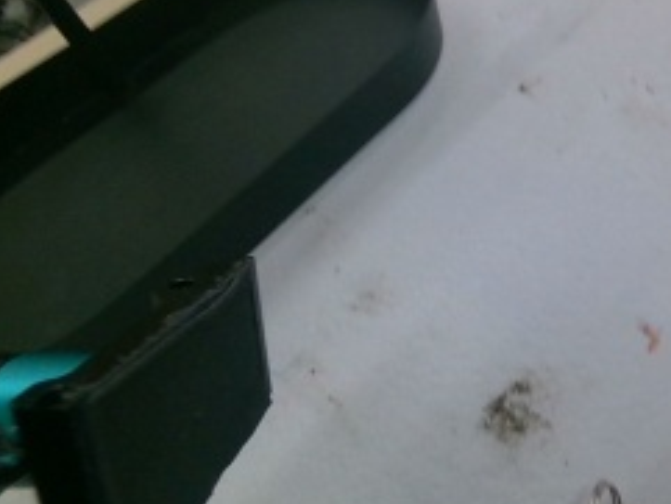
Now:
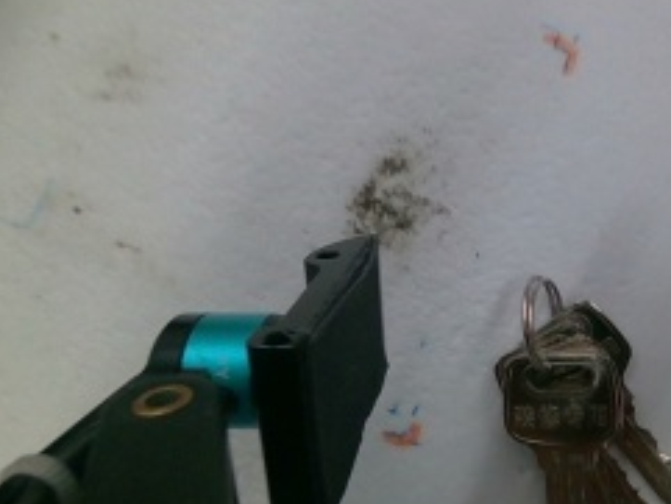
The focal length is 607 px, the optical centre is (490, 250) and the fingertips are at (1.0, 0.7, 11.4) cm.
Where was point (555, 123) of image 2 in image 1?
[637, 382]
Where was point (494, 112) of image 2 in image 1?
[596, 367]
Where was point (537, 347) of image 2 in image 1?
out of view
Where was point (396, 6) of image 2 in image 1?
[545, 290]
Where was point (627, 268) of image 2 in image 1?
out of view
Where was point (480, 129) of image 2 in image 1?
[584, 376]
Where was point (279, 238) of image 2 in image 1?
[433, 419]
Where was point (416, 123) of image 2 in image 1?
[542, 363]
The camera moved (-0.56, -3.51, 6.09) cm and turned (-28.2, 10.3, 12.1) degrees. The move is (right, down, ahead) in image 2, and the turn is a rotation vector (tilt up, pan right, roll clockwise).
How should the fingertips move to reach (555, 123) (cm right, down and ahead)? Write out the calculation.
In image 1: (637, 382)
Lens distortion: small
With the camera's turn undone = (637, 382) rotated by (28.2, -10.3, -12.1) degrees = (518, 56)
Parallax in y = 56 - 123 = -67 px
Pixels from centre = 56 - 250 = -194 px
Depth = (focal length * move down - pixels from centre * move ahead) / parallax = (607 * (-3.51) - (-194) * 6.09) / (-67) = (-2130.57 - (-1181.46)) / (-67) = -949.11 / (-67) = 14.2 cm
Right of the camera = (x - centre x) * depth / focal length = (555 - 490) * 14.2 / 607 = 1.5 cm
Down from the camera = (y - centre y) * depth / focal length = (123 - 250) * 14.2 / 607 = -3.0 cm
Offset = (right, down, depth) - fingertips = (1.5, -3.0, 14.2) - (1.0, 0.7, 11.4) = (0.5, -3.7, 2.8) cm
Between the fingers? no
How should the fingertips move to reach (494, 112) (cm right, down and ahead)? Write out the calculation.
In image 1: (596, 367)
Lens distortion: small
With the camera's turn undone = (596, 367) rotated by (28.2, -10.3, -12.1) degrees = (476, 49)
Parallax in y = 49 - 112 = -63 px
Pixels from centre = 49 - 250 = -201 px
Depth = (focal length * move down - pixels from centre * move ahead) / parallax = (607 * (-3.51) - (-201) * 6.09) / (-63) = (-2130.57 - (-1224.09)) / (-63) = -906.48 / (-63) = 14.4 cm
Right of the camera = (x - centre x) * depth / focal length = (494 - 490) * 14.4 / 607 = 0.1 cm
Down from the camera = (y - centre y) * depth / focal length = (112 - 250) * 14.4 / 607 = -3.3 cm
Offset = (right, down, depth) - fingertips = (0.1, -3.3, 14.4) - (1.0, 0.7, 11.4) = (-0.9, -4.0, 3.0) cm
Between the fingers? no
